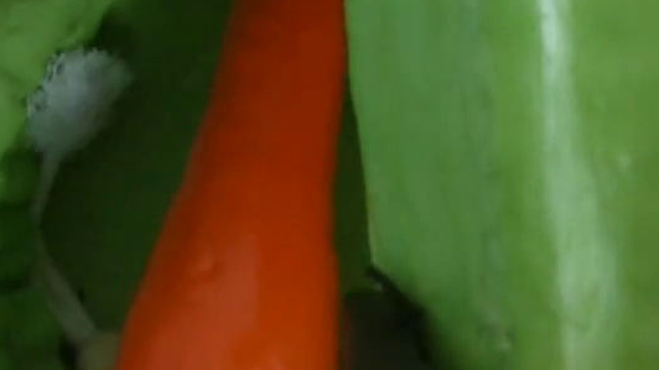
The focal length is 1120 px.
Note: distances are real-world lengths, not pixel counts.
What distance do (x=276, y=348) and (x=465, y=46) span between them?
118 millimetres

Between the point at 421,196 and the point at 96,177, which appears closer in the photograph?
the point at 421,196

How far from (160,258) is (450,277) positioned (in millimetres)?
127

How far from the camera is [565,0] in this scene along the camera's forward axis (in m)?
0.094

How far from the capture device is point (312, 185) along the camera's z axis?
226 mm

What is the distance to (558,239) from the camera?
9.5 centimetres

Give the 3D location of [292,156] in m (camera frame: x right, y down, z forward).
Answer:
(-0.007, -0.006, 0.226)

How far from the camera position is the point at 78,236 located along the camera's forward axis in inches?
10.11

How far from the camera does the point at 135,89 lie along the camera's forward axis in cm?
25.4

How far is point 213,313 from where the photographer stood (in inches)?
8.18

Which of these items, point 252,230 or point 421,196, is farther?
point 252,230

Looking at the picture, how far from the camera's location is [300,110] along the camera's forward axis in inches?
9.00

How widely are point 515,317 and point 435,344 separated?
0.012 meters

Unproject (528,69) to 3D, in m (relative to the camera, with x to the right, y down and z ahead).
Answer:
(0.016, -0.010, 0.094)

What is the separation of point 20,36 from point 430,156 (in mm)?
140

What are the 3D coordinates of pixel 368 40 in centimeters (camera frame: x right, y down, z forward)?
(0.4, -1.5, 11.4)

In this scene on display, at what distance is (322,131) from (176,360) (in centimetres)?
5.7

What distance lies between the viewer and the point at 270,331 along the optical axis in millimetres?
207

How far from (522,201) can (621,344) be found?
14 millimetres

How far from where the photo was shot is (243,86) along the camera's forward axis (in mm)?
231
